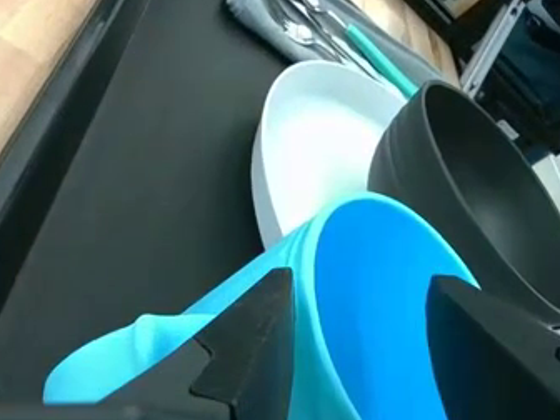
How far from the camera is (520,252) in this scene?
0.348 m

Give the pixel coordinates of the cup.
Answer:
(375,344)

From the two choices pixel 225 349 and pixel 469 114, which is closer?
pixel 225 349

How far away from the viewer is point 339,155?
304 millimetres

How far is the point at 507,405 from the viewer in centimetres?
7.0

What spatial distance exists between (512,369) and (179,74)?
0.209 metres

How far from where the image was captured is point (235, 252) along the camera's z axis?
8.68 inches

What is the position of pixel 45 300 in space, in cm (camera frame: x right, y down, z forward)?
(-6.8, 2.6, 16.1)

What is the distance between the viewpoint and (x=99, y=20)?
210 millimetres

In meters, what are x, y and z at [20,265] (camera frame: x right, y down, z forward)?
(-0.075, 0.016, 0.161)

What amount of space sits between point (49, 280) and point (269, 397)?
0.110 meters

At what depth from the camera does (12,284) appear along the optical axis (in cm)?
15.6

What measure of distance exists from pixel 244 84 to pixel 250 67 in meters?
0.015

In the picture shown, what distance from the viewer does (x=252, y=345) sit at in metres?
0.073

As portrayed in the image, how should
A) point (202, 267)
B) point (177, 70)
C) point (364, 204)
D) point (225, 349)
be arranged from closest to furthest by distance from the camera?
point (225, 349)
point (364, 204)
point (202, 267)
point (177, 70)

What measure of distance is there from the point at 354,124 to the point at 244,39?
0.086 metres

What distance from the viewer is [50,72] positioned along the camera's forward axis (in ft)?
0.661
